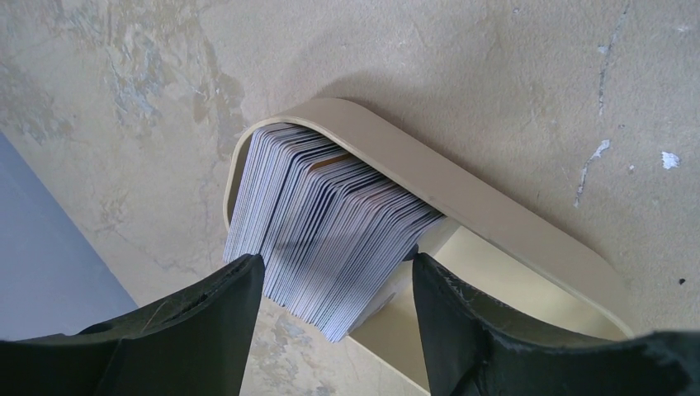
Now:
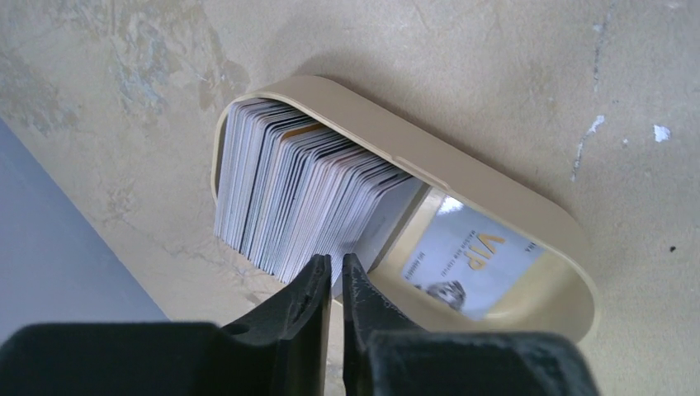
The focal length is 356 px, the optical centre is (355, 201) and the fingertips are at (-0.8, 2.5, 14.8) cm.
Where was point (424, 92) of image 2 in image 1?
[422, 111]
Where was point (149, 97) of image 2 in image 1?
[144, 109]
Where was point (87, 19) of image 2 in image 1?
[84, 29]
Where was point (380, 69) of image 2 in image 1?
[377, 87]
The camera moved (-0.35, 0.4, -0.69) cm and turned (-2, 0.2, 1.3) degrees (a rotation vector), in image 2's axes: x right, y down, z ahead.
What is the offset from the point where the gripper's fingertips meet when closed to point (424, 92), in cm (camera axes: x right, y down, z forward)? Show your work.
Match in image 1: (422, 111)
Lens distortion: small
Without the rotation = (422, 111) rotated by (2, -0.2, -1.3) degrees = (419, 96)
Disparity in x = 419 - 424 = -5 px, too small to triangulate
Depth by eye ≈ 16.2 cm
Right of the camera = (x - centre x) · depth / focal length = (424 - 355) · 16.2 / 356 = 3.1 cm
Down from the camera = (y - centre y) · depth / focal length = (92 - 201) · 16.2 / 356 = -5.0 cm
From the fingertips = (right, down, depth) - fingertips = (3.1, -5.0, 16.2) - (-0.8, 2.5, 14.8) = (3.9, -7.5, 1.4) cm
Between the fingers? no
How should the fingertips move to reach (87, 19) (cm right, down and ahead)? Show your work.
Match in image 1: (84, 29)
Lens distortion: small
Without the rotation = (84, 29) rotated by (2, -0.2, -1.3) degrees = (73, 19)
Disparity in x = 73 - 87 = -14 px
Pixels from centre = 73 - 355 = -282 px
Depth = (focal length · move right - pixels from centre · move ahead) / disparity = (356 · (-0.35) - (-282) · (-0.69)) / (-14) = (-124.6 - 194.58) / (-14) = -319.18 / (-14) = 22.8 cm
Right of the camera ≈ -17.4 cm
Down from the camera ≈ -11.8 cm
From the fingertips = (right, down, depth) - fingertips = (-17.4, -11.8, 22.8) - (-0.8, 2.5, 14.8) = (-16.6, -14.3, 8.0) cm
Between the fingers? no
